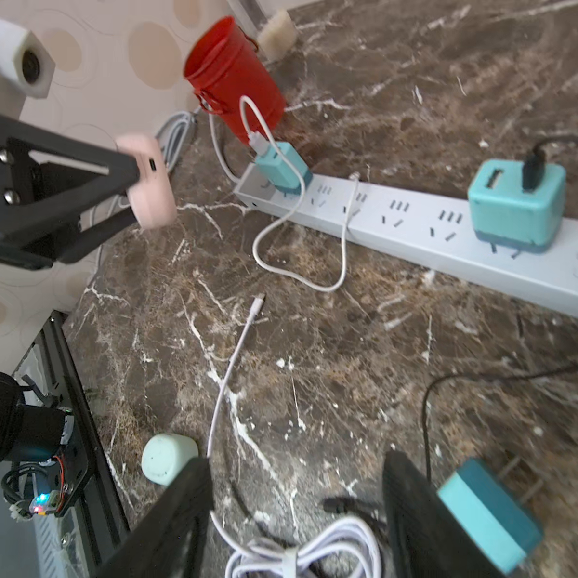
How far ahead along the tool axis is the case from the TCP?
14.6 cm
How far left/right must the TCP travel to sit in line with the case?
9.5 cm to the left
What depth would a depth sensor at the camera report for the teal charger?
30.6 cm
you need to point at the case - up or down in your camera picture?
up
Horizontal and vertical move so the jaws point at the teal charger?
1.8 cm to the left, 4.4 cm up
